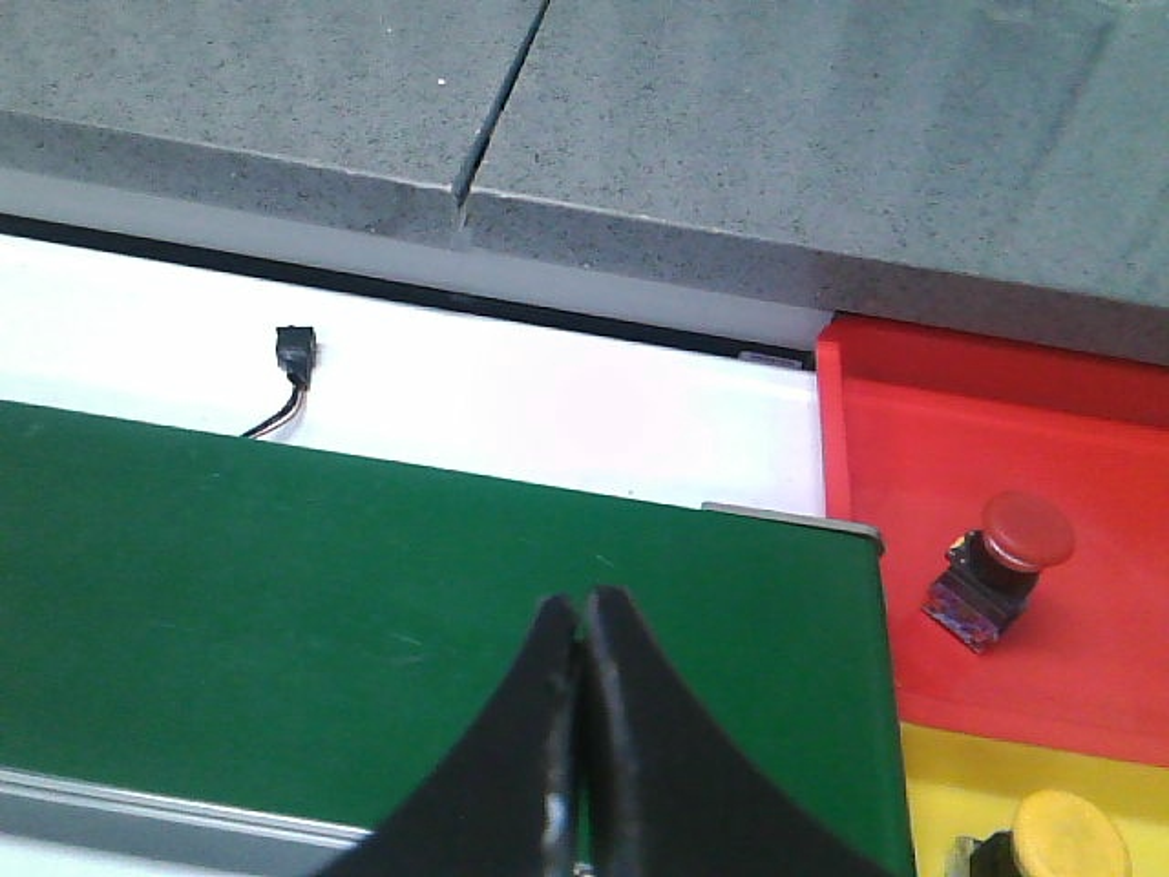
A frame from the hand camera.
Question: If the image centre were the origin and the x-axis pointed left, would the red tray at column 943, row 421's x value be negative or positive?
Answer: negative

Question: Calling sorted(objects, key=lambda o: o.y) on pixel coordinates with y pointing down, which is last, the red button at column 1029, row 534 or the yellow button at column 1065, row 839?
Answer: the yellow button

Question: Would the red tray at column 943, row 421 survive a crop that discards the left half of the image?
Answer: yes

